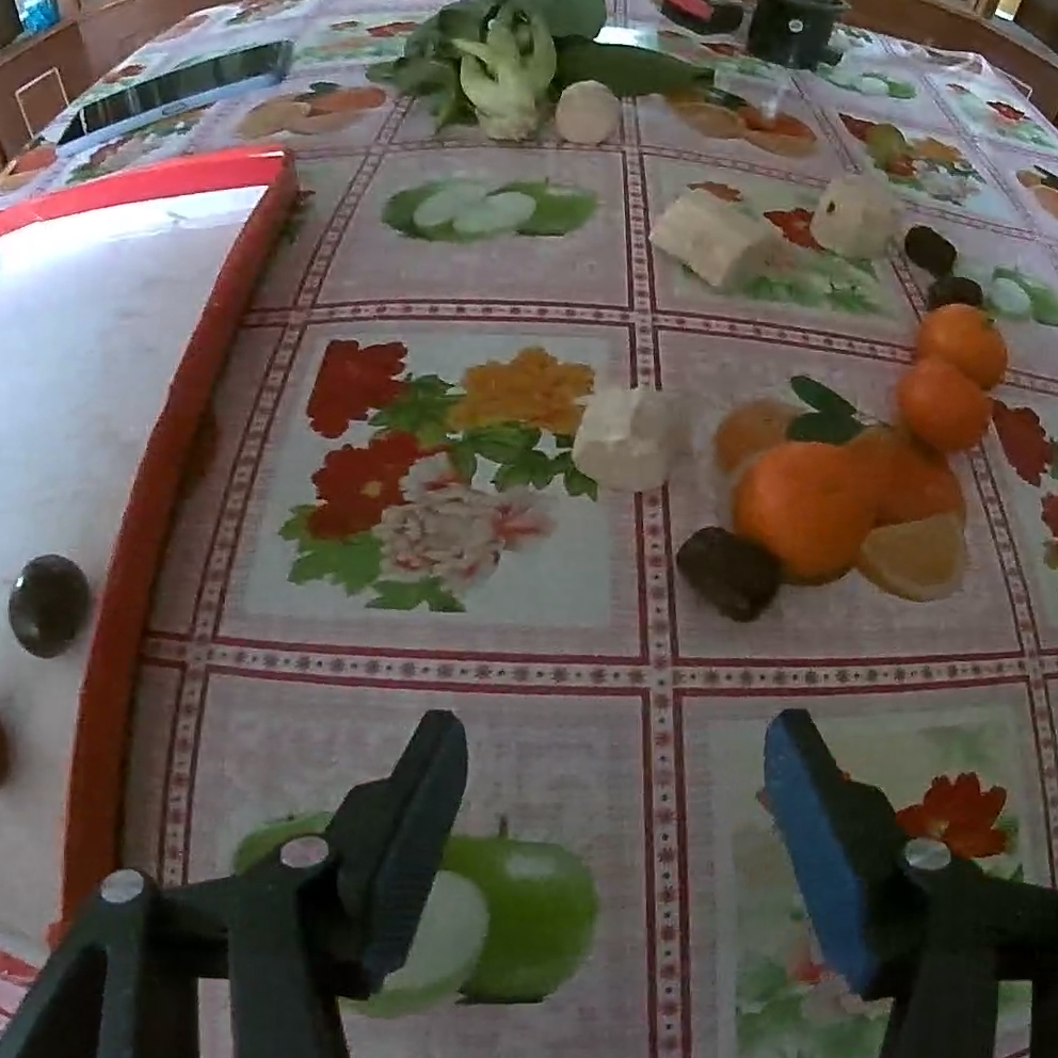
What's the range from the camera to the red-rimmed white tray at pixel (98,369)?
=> 18.0 cm
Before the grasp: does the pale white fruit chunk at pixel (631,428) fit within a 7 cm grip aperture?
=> Yep
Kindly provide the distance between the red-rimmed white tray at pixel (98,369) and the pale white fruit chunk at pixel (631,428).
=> 19.9 cm
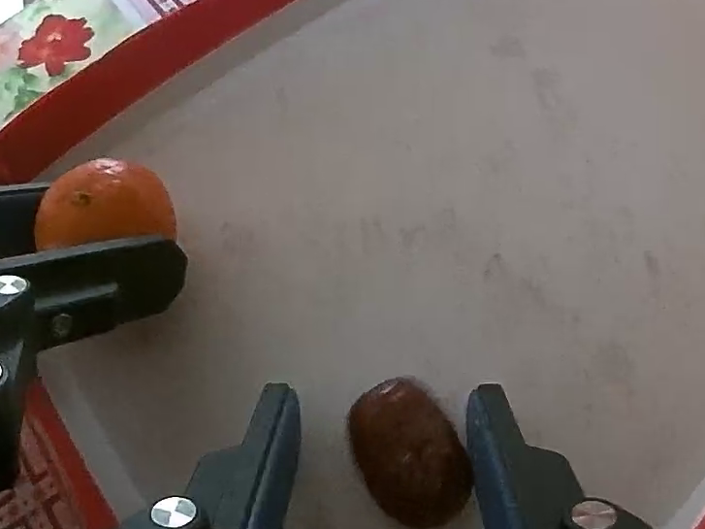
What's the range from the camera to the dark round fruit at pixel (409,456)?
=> 11.0 cm
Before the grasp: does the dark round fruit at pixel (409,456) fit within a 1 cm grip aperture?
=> Nope
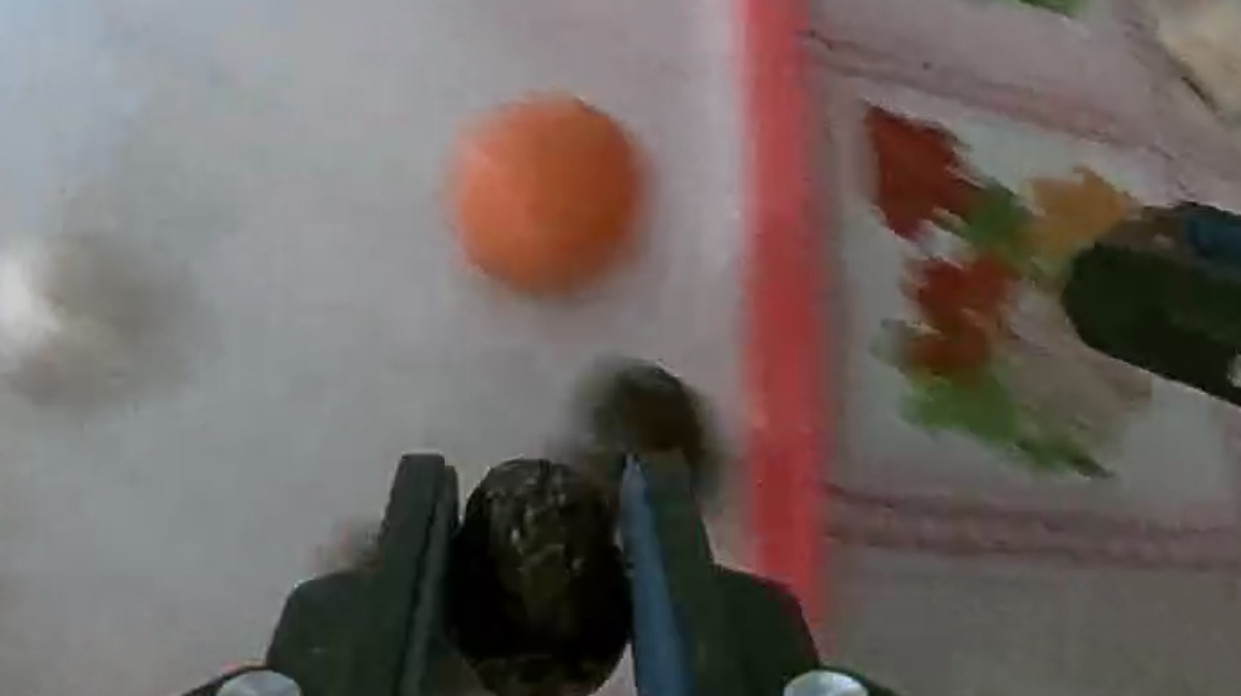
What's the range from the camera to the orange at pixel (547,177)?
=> 19.4 cm
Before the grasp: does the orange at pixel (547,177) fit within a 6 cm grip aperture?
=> Yep
